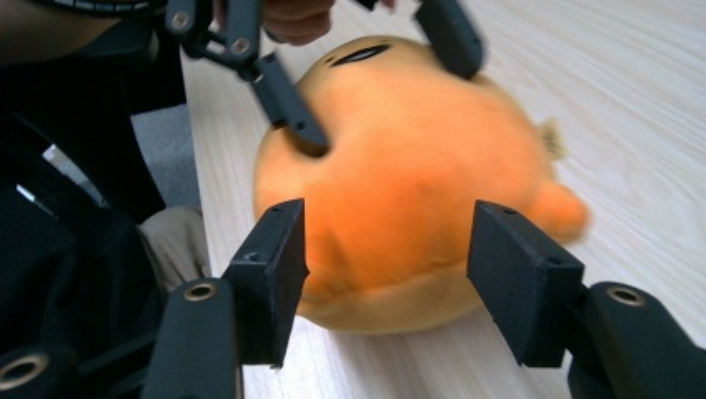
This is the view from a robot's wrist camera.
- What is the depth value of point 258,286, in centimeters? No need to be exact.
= 7
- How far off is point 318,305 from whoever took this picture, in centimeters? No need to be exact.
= 13
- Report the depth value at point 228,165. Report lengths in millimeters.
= 273
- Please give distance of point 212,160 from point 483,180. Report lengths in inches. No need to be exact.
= 9
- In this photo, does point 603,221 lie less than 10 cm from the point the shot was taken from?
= No
